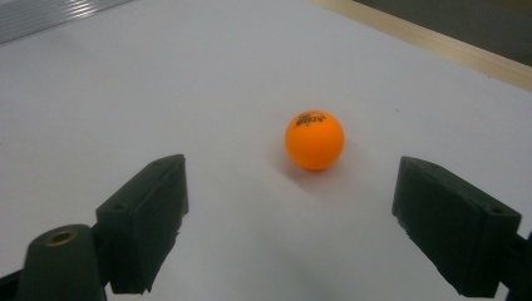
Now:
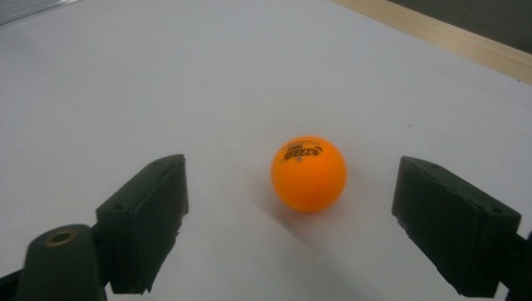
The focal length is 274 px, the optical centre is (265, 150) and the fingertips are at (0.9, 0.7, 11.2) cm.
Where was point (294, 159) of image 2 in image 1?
[304, 125]
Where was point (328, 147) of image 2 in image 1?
[329, 117]
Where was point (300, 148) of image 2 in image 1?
[308, 117]
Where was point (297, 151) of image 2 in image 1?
[306, 119]
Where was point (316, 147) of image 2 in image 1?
[321, 116]
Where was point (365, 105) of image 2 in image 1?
[361, 95]
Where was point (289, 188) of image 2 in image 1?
[299, 148]
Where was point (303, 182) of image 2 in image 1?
[310, 142]
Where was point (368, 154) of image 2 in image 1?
[363, 132]
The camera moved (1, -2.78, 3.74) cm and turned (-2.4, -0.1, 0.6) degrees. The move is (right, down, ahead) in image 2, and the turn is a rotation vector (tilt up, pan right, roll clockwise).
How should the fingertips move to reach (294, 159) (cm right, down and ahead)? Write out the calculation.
In image 1: (304, 125)
Lens distortion: small
With the camera's turn undone = (304, 125) rotated by (2.4, 0.1, -0.6) degrees = (304, 113)
Parallax in y = 113 − 159 = -46 px
Pixels from centre = 113 − 150 = -37 px
Depth = (focal length × move down − pixels from centre × move ahead) ÷ parallax = (274 × (-2.78) − (-37) × 3.74) ÷ (-46) = (-761.72 − (-138.38)) ÷ (-46) = -623.34 ÷ (-46) = 13.6 cm
Right of the camera = (x − centre x) × depth ÷ focal length = (294 − 265) × 13.6 ÷ 274 = 1.4 cm
Down from the camera = (y − centre y) × depth ÷ focal length = (159 − 150) × 13.6 ÷ 274 = 0.4 cm
Offset = (right, down, depth) − fingertips = (1.4, 0.4, 13.6) − (0.9, 0.7, 11.2) = (0.5, -0.3, 2.4) cm
Between the fingers? no
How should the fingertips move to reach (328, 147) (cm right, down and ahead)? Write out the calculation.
In image 1: (329, 117)
Lens distortion: small
With the camera's turn undone = (329, 117) rotated by (2.4, 0.1, -0.6) degrees = (329, 105)
Parallax in y = 105 − 147 = -42 px
Pixels from centre = 105 − 150 = -45 px
Depth = (focal length × move down − pixels from centre × move ahead) ÷ parallax = (274 × (-2.78) − (-45) × 3.74) ÷ (-42) = (-761.72 − (-168.3)) ÷ (-42) = -593.42 ÷ (-42) = 14.1 cm
Right of the camera = (x − centre x) × depth ÷ focal length = (328 − 265) × 14.1 ÷ 274 = 3.2 cm
Down from the camera = (y − centre y) × depth ÷ focal length = (147 − 150) × 14.1 ÷ 274 = -0.2 cm
Offset = (right, down, depth) − fingertips = (3.2, -0.2, 14.1) − (0.9, 0.7, 11.2) = (2.3, -0.9, 2.9) cm
Between the fingers? no
